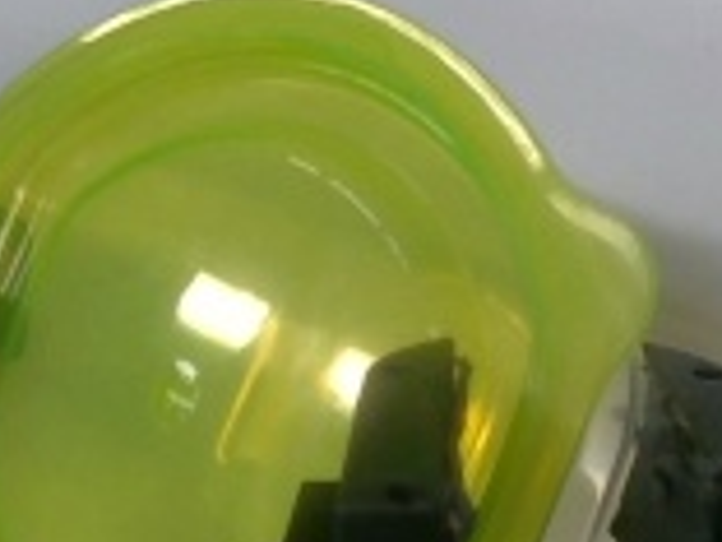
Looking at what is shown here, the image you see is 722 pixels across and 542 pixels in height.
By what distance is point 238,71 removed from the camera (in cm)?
12.9

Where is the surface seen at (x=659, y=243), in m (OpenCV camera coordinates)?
(0.055, -0.005, 0.184)

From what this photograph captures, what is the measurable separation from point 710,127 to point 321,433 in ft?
0.362

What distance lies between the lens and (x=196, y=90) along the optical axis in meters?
0.132

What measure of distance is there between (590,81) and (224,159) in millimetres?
105

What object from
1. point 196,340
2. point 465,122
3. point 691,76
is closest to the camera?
point 465,122

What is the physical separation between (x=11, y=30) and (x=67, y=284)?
204mm

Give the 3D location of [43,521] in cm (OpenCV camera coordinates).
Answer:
(-4.3, 3.4, 13.7)

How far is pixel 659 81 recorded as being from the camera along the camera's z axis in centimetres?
20.4

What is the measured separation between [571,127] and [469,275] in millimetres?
103

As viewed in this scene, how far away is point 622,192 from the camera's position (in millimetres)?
193

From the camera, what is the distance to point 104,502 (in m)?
0.135

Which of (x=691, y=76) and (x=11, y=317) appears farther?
(x=691, y=76)

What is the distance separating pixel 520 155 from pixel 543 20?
0.128m

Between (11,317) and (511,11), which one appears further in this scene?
(511,11)

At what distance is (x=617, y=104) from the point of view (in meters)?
0.206

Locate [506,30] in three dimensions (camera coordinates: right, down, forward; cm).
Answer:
(3.3, -5.3, 23.0)

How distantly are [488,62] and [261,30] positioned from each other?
0.364 feet

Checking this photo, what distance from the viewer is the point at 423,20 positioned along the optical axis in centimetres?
24.3

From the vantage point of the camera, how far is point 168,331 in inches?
5.33

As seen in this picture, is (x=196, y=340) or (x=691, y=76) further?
(x=691, y=76)

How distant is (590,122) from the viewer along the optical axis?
20.6 centimetres

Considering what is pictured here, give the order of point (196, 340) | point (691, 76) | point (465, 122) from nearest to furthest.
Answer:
point (465, 122), point (196, 340), point (691, 76)
